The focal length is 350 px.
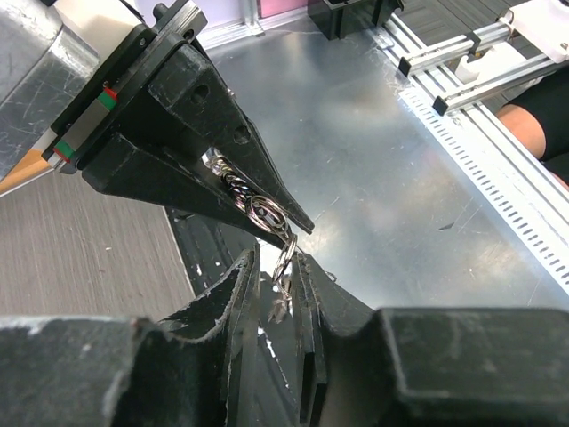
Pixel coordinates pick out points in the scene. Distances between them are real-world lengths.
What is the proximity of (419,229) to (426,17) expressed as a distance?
199.2cm

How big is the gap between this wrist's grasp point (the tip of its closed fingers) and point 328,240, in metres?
0.382

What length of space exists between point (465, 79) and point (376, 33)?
8.21 inches

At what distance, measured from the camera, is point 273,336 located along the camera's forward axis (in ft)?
1.527

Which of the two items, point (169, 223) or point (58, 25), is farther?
point (169, 223)

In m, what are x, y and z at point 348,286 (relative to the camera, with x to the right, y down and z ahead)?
(0.090, 0.101, 0.493)

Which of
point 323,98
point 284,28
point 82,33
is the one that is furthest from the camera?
point 284,28

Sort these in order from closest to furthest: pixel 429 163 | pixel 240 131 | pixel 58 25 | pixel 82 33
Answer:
pixel 58 25 → pixel 82 33 → pixel 240 131 → pixel 429 163

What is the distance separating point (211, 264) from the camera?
0.513m

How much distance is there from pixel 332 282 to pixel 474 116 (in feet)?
2.133

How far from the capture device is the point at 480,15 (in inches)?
79.34

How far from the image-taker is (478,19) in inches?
78.69

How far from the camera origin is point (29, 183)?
581mm

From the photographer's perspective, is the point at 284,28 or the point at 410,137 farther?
the point at 284,28

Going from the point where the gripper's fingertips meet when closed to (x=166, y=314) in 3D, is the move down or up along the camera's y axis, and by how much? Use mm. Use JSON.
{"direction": "down", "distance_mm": 119}

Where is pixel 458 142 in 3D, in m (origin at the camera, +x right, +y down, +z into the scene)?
(0.301, -0.126, 0.603)

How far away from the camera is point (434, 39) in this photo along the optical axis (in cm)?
192.5

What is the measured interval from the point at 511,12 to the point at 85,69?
34.57 inches

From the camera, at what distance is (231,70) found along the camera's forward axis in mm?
691

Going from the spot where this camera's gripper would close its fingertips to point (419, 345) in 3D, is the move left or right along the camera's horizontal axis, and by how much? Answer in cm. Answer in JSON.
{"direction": "right", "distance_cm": 1.6}

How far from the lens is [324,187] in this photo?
22.32 inches

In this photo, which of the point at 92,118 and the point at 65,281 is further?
the point at 65,281

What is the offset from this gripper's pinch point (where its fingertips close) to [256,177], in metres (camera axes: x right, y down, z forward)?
(-0.011, -0.037, 0.020)

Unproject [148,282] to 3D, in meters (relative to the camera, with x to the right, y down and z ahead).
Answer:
(-0.198, 0.097, 0.502)

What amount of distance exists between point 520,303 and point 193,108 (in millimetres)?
528

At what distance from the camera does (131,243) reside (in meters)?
0.529

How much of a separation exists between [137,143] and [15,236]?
0.553m
